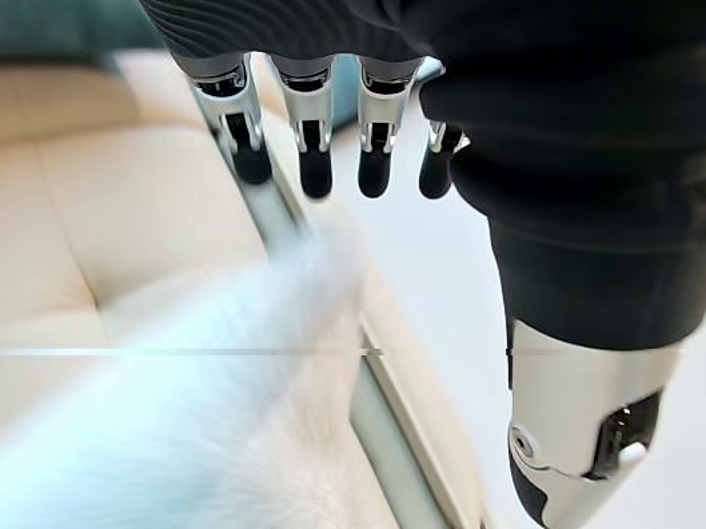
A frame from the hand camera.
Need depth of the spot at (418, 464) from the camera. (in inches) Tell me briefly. Depth: 17.6 inches.
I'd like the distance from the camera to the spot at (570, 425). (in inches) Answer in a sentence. Its depth is about 2.5 inches.
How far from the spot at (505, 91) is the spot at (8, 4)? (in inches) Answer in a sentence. I get 19.1 inches.
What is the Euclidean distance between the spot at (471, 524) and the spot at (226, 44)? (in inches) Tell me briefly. roughly 19.3 inches
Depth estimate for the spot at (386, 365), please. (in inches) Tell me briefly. Looks like 18.1 inches.
